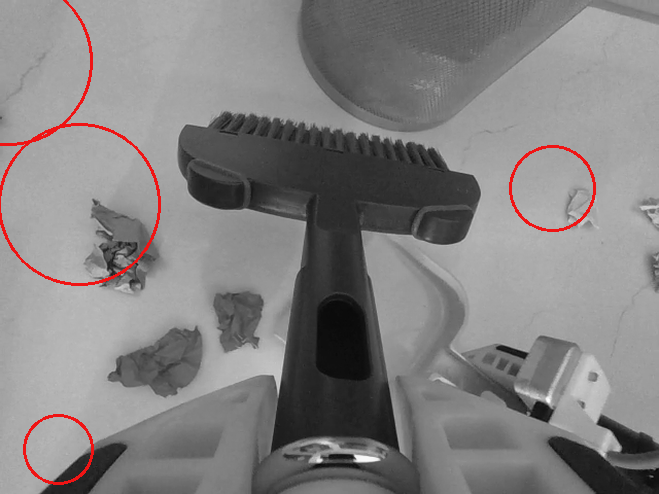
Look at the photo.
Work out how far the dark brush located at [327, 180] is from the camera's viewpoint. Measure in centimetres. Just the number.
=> 16.9
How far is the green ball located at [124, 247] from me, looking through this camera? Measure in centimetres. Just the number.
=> 30.9
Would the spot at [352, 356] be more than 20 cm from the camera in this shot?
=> no
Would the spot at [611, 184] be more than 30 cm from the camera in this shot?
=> yes
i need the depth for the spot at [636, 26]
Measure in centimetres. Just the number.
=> 58.7
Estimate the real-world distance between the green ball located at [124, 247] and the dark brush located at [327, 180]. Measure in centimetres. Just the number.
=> 21.3
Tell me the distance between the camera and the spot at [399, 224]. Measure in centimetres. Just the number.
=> 16.7
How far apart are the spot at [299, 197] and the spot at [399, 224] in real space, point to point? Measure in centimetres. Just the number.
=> 4.3
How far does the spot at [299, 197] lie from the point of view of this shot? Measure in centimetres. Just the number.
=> 16.0
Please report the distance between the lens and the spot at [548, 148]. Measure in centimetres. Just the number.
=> 48.3
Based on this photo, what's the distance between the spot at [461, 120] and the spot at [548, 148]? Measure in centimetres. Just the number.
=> 11.8
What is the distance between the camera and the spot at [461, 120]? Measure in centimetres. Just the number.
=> 45.8
